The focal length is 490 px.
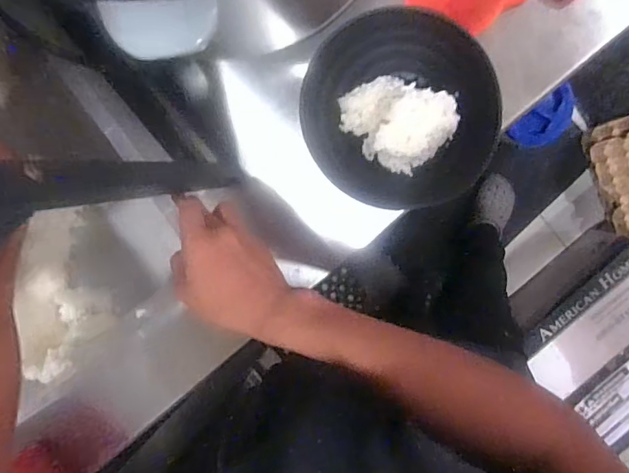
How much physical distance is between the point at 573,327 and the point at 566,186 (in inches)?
15.75

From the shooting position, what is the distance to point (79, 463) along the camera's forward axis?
0.614 meters

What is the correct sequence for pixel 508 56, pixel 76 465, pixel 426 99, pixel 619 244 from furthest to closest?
pixel 619 244 → pixel 76 465 → pixel 508 56 → pixel 426 99

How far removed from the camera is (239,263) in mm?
409

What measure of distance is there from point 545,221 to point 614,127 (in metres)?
0.282

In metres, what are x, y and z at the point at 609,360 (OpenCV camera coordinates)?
(0.661, 0.277, 0.990)

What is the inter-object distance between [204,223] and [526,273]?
102.4cm

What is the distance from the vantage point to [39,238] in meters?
0.572

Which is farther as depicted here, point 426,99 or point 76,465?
point 76,465

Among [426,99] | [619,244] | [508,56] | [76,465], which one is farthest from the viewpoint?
[619,244]

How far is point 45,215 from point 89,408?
231 mm

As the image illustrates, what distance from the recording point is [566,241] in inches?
46.98

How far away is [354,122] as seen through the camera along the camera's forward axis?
482 mm

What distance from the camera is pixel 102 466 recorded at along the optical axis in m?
0.625

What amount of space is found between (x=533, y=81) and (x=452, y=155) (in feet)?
0.402

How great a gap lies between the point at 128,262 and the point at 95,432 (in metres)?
0.204

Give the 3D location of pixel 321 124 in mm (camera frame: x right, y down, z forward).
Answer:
(11, -108, 475)

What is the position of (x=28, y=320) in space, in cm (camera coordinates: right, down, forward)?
(-29.1, 8.9, 56.8)

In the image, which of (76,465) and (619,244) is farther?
(619,244)

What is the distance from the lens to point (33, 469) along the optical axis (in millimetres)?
577

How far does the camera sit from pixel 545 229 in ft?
3.963

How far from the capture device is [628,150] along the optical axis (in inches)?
40.74
